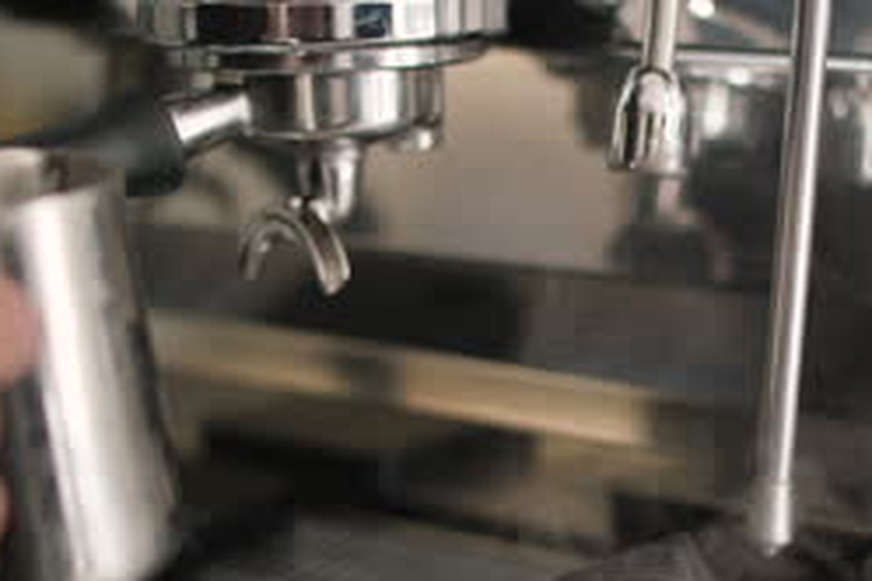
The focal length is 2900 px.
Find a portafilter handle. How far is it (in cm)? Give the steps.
Pixel: (148, 134)
Endpoints: (15, 145), (250, 120)
Apparent span = √((250 − 15)² + (145 − 120)²) = 236 px
Real span ≈ 7.5 cm
Depth = focal length × real span / apparent span = 2900 × 7.5 / 236 = 92.2 cm
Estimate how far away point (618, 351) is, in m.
1.108
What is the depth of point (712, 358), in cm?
108.3
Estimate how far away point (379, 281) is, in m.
1.202
